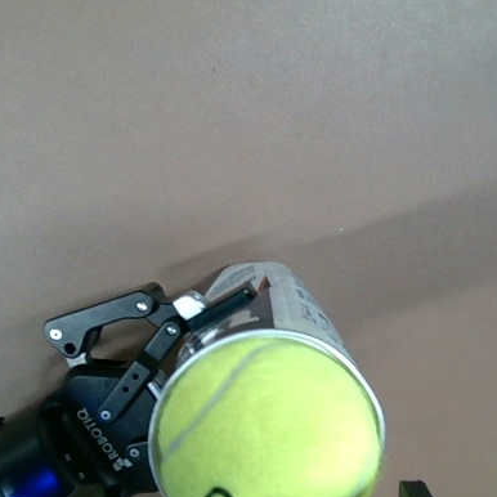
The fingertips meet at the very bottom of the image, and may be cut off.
- Tell me the sideways offset of the yellow tennis ball relative to the end effector.
- I'd say 4 mm right.
- Given the wrist camera frame, should the end effector be moved up or down to point directly at the yellow tennis ball?
- Up, in the camera frame.
- Let me know the depth of the yellow tennis ball.
- 163 mm.
